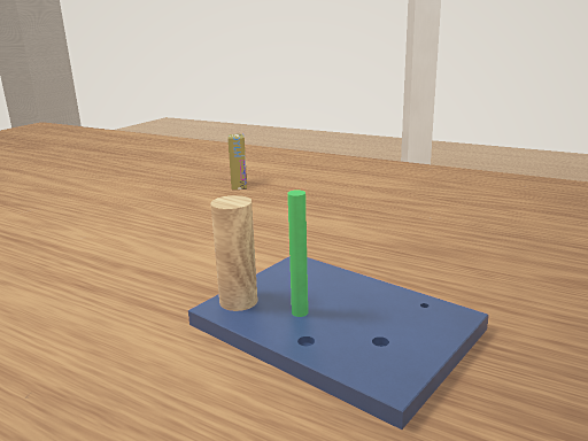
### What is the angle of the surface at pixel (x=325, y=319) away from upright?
~90°

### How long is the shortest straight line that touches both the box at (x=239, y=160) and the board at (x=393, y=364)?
~183 mm

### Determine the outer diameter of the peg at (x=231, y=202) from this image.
~22 mm

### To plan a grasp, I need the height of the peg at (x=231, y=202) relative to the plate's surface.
~60 mm

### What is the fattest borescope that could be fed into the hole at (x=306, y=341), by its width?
~9 mm

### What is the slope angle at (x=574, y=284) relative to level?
~0°

